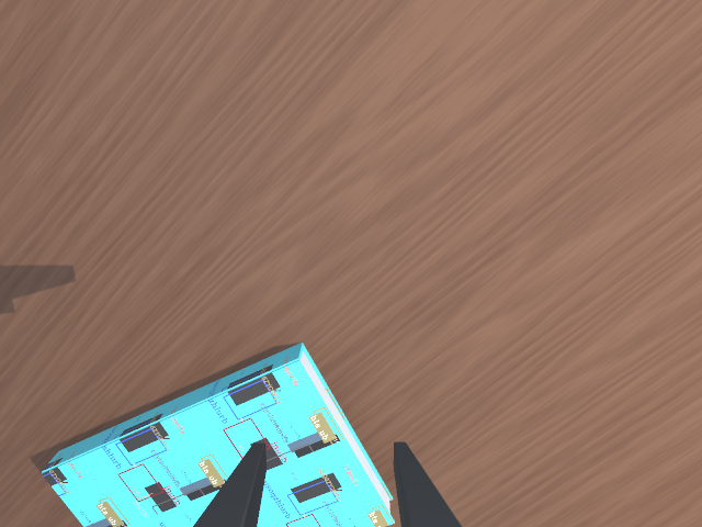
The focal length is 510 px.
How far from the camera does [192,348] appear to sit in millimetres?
294

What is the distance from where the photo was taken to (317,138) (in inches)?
10.06

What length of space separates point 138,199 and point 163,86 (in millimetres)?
59

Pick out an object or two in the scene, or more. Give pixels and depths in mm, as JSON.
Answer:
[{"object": "book", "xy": [207, 443], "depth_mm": 291}]

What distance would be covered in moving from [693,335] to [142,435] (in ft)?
1.017

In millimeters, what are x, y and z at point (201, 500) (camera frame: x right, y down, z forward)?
(-89, 141, 303)

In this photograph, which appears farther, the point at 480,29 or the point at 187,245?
the point at 187,245

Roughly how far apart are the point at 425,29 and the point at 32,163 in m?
0.209

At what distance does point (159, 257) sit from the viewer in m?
0.277

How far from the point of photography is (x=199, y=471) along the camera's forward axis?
29.7 cm

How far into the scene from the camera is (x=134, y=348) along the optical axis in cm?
29.5

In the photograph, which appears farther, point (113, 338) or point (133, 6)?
point (113, 338)

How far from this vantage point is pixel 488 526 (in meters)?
0.329

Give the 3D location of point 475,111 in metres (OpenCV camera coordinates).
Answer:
(0.060, -0.073, 0.250)

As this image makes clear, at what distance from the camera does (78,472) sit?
299mm

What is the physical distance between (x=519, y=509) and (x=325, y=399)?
14.5 centimetres

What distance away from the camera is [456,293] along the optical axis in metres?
0.280
